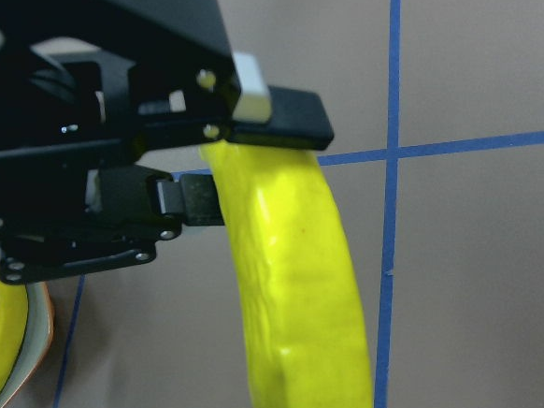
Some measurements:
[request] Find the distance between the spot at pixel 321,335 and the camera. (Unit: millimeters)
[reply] 117 millimeters
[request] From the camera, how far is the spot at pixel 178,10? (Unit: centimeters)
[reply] 10.0 centimeters
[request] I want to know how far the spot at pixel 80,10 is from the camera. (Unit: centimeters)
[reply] 8.8 centimeters
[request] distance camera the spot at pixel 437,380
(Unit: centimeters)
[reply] 31.2 centimeters
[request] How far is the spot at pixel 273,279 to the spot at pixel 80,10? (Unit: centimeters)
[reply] 7.8 centimeters
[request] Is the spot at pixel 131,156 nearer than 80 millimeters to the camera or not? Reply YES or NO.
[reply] NO
